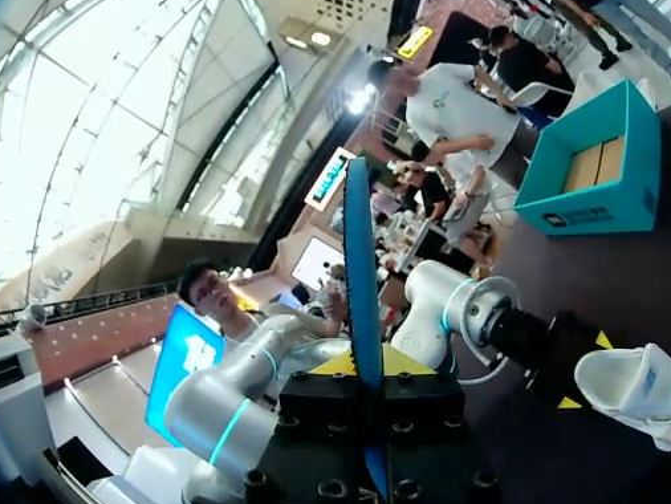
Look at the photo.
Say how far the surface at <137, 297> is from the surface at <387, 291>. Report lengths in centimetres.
464.9
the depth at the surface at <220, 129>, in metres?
5.099
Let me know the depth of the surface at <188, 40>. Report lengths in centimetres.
304.8
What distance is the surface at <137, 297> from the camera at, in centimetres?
430.2
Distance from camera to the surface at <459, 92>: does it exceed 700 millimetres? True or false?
true
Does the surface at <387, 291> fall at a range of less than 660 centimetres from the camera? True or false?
true
